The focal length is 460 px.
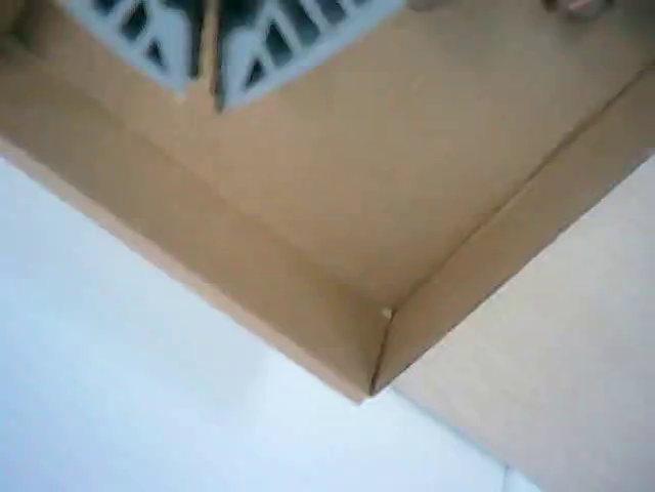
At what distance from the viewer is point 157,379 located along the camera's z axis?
11.36 inches

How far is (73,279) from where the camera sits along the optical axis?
29.7cm

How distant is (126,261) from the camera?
0.971 ft

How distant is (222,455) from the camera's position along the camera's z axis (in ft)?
0.926

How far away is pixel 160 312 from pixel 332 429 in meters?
0.130

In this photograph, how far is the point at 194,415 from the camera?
286 mm

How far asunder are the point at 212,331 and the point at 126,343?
54 millimetres

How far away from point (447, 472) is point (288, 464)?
0.321ft

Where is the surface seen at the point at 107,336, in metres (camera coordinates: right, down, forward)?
(-0.134, 0.061, 0.292)

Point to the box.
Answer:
(257, 297)

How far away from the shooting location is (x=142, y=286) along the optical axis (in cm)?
29.5

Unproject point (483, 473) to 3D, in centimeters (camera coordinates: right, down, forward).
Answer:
(10.0, 14.5, 28.8)

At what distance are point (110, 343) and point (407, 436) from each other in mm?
194

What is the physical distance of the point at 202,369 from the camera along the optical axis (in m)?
0.290

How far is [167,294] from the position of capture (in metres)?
0.294
